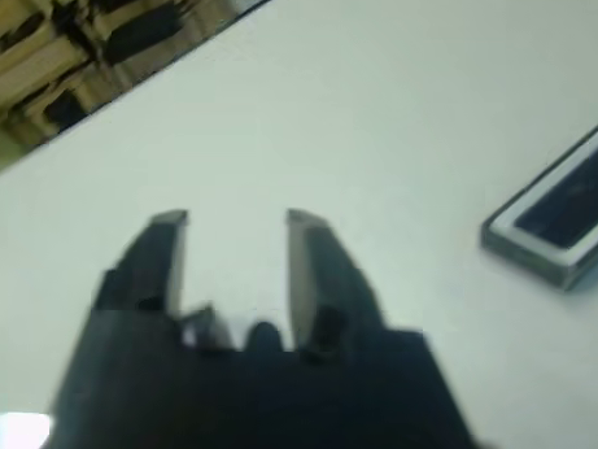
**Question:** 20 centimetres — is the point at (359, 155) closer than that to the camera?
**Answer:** no

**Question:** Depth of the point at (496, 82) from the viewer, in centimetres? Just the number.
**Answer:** 34.8

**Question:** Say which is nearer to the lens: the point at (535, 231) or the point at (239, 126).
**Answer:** point at (535, 231)

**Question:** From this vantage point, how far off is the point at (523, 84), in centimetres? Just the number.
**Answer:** 33.6

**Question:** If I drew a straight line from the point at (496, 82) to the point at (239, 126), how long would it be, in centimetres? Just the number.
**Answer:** 23.8

